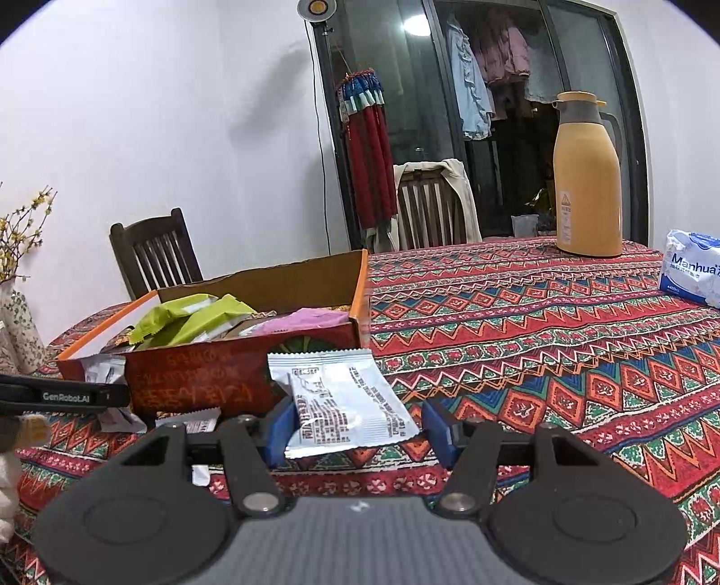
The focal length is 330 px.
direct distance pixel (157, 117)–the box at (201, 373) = 53.1 in
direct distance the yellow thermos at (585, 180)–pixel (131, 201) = 49.5 in
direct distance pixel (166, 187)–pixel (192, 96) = 23.3 in
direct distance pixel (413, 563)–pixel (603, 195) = 24.7 in
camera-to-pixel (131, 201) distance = 34.7 in
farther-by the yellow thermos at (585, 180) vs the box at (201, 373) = 8.5 in
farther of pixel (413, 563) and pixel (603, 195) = pixel (603, 195)
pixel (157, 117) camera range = 38.3 in
